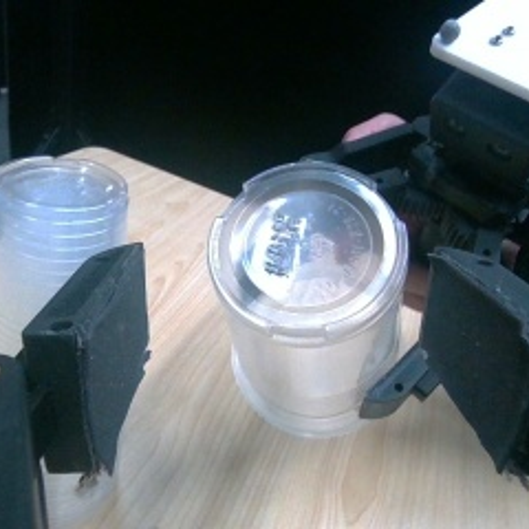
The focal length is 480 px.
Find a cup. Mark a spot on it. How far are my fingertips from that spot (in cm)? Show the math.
Where the fingertips would meet: pixel (283, 296), depth: about 11.4 cm
Cup: pixel (309, 239), depth: about 12.1 cm
Forward = object depth - fingertip depth = 12.1 - 11.4 = 0.7 cm
Right of the fingertips: about 0.7 cm
Down from the fingertips: about -1.4 cm
Straight-line distance = sqrt(forward^2 + right^2 + down^2) = sqrt(0.7^2 + 0.7^2 + (-1.4)^2) = 1.7 cm
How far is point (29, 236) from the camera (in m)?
0.17
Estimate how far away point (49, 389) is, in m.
0.07
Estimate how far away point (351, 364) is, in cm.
13.1
